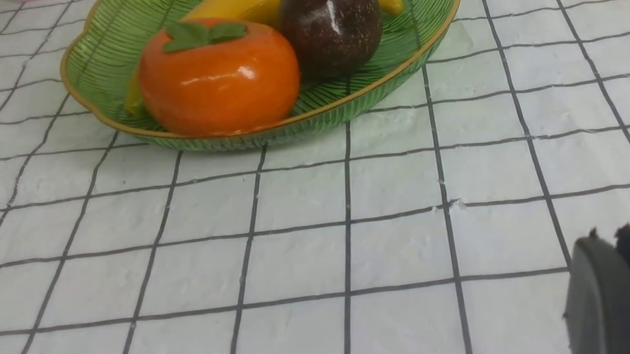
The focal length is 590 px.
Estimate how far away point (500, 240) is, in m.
0.262
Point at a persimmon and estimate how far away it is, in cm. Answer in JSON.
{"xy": [219, 76], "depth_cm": 28.5}
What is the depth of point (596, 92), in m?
0.322
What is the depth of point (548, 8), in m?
0.387
